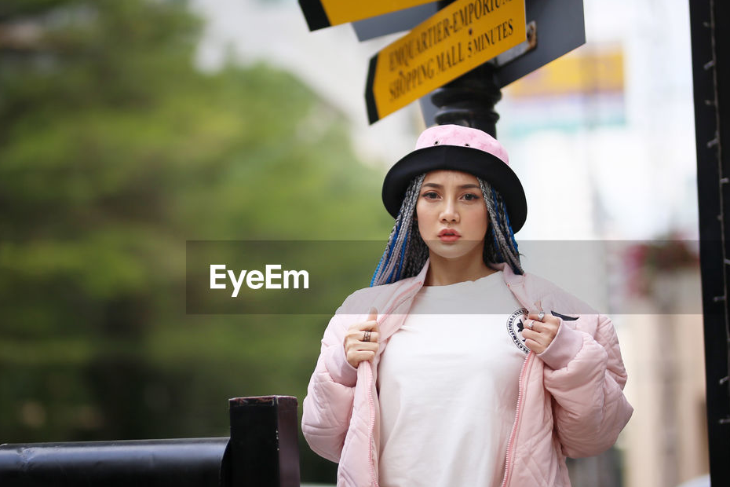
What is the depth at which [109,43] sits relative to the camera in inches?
844

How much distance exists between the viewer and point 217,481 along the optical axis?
238cm

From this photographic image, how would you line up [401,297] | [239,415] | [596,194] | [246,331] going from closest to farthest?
[239,415], [401,297], [596,194], [246,331]

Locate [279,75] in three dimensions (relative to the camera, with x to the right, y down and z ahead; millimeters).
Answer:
(-1806, -3532, 23983)

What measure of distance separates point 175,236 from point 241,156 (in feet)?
7.09

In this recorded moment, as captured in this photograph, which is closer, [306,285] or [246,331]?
[306,285]

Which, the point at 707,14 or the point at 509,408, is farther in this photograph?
the point at 707,14

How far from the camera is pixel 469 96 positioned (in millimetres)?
3435

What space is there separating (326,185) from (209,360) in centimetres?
446

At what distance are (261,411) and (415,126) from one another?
1891 cm

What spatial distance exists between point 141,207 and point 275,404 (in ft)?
60.8

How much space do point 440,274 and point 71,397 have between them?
17384mm

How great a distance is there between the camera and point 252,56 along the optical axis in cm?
2425

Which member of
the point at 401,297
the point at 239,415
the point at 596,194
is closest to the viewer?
the point at 239,415

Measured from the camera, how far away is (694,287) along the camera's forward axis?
13.2 feet

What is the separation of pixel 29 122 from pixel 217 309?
60.3 ft

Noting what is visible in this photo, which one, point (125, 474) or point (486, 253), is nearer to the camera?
point (125, 474)

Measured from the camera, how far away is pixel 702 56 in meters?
3.33

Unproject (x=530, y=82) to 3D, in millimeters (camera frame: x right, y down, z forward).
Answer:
(3801, -3711, 26457)

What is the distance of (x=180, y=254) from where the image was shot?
19.5m

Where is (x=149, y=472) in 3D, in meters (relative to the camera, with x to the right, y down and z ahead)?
(-0.46, 0.49, 2.42)

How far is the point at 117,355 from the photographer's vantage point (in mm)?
19725

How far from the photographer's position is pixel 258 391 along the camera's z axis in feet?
55.3
